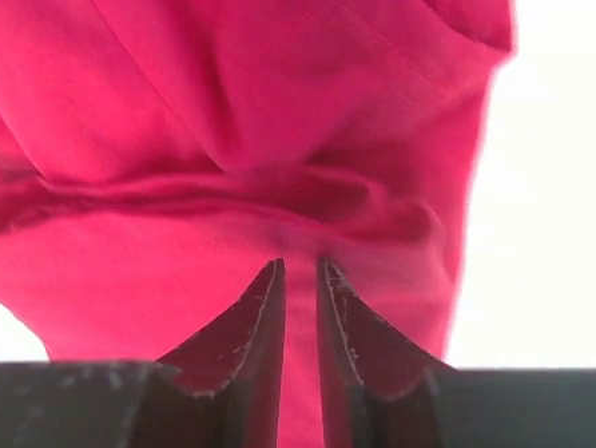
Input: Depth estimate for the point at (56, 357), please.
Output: approximately 20.0 centimetres
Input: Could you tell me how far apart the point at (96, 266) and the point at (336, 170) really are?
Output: approximately 8.3 centimetres
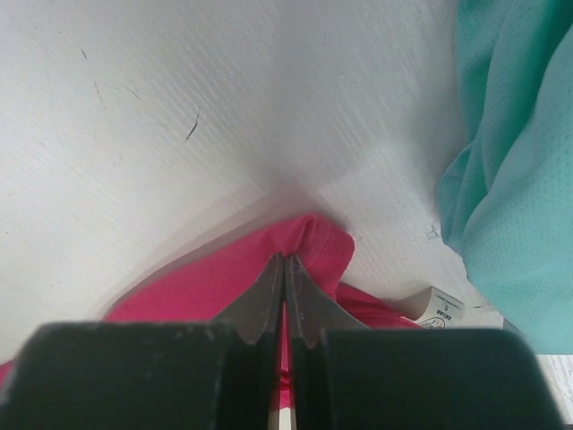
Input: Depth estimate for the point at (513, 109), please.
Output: approximately 7.8 centimetres
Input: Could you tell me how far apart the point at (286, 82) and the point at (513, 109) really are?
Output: approximately 7.3 centimetres
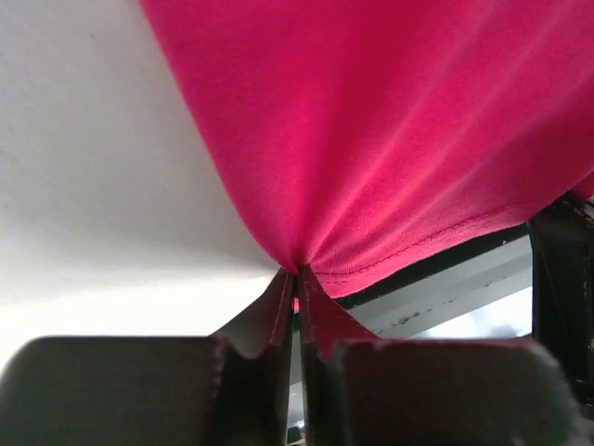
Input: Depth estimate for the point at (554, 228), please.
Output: approximately 15.2 centimetres
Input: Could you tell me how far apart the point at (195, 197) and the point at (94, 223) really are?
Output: approximately 2.6 centimetres
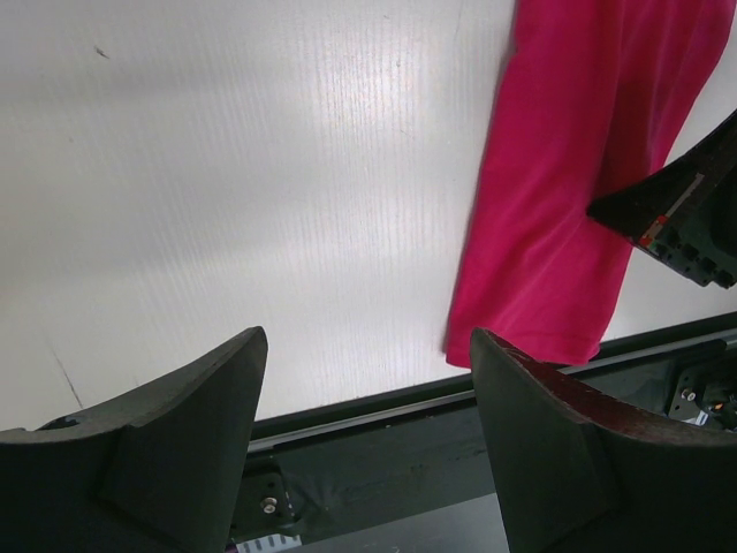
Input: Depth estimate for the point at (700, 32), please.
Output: approximately 29.8 centimetres
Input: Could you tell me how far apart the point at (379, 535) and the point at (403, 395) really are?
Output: approximately 17.3 centimetres
